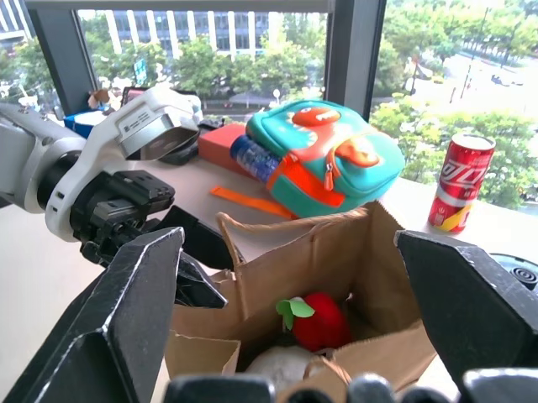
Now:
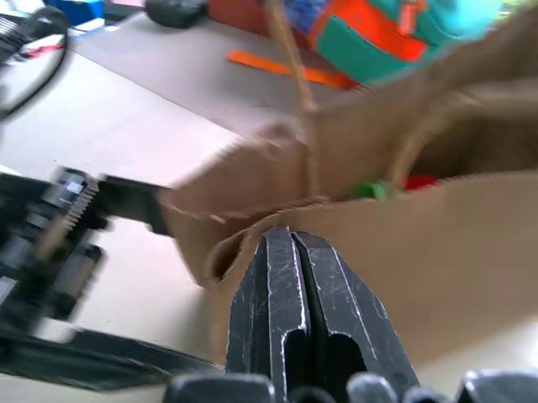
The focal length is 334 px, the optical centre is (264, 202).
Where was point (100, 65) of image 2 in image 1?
hidden
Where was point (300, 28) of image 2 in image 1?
[260, 179]
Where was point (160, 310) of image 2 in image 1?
hidden
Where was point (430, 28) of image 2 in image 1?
[344, 187]
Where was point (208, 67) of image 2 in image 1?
[195, 198]
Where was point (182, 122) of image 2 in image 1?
hidden
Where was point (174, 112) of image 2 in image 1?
hidden
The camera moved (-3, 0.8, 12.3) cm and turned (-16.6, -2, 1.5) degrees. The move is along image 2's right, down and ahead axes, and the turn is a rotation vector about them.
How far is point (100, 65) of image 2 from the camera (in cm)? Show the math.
Same point in image 1: hidden, so can't triangulate
Depth ~ 46.8 cm
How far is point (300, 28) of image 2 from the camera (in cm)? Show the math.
Same point in image 1: (260, 179)
Lens distortion: small
Corrected for the turn = (260, 179) rotated by (16.6, 2, -1.5) degrees = (270, 77)
Disparity in y = 77 - 28 = 49 px
Pixels from centre = 77 - 202 = -125 px
Depth = (focal length * move down - pixels from centre * move ahead) / disparity = (334 * 0.8 - (-125) * 12.3) / 49 = (267.2 - (-1537.5)) / 49 = 1804.7 / 49 = 36.8 cm
